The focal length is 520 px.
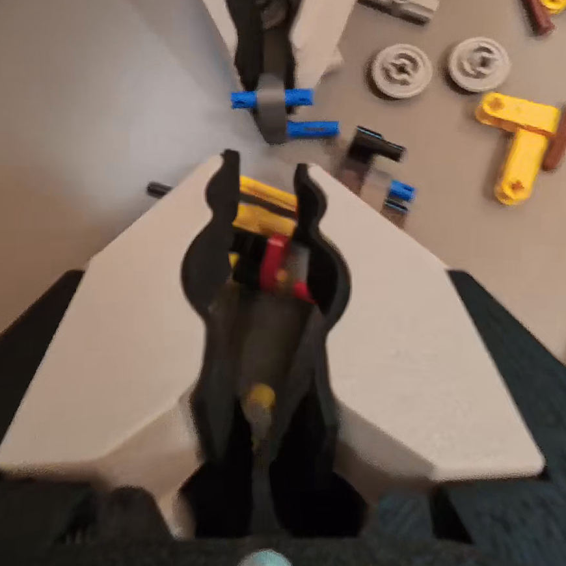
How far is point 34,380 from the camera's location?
0.076 meters

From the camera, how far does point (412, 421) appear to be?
0.235 ft

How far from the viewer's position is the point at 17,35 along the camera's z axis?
0.177 m

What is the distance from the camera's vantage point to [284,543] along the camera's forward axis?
57 millimetres

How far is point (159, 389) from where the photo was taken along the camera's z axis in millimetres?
75

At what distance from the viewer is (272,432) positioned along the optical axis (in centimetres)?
16.1

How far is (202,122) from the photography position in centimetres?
17.1

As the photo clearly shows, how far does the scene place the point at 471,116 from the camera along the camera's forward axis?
0.543 ft

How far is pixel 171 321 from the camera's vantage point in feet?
0.279
